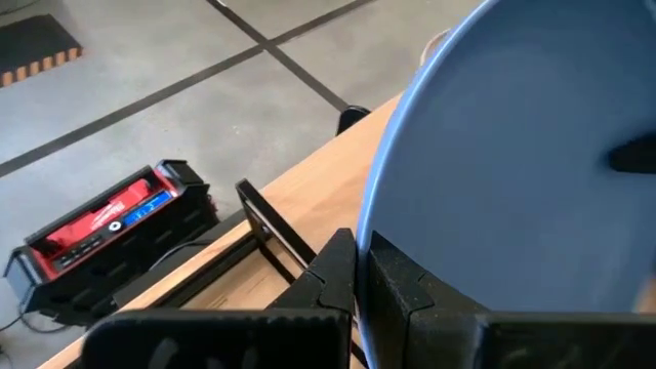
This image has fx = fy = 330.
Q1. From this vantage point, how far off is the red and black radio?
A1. 0.844 metres.

